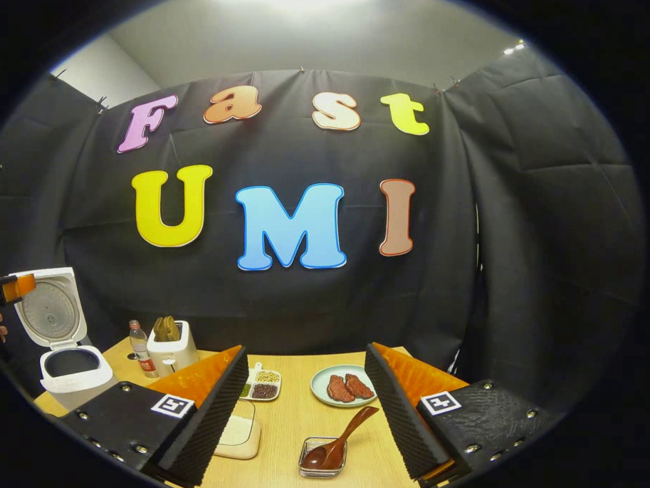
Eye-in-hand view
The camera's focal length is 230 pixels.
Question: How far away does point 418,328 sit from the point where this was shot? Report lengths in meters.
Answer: I'd say 0.805 m.

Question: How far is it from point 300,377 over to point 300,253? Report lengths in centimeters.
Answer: It's about 44.6 cm.

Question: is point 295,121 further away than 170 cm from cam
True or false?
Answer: false

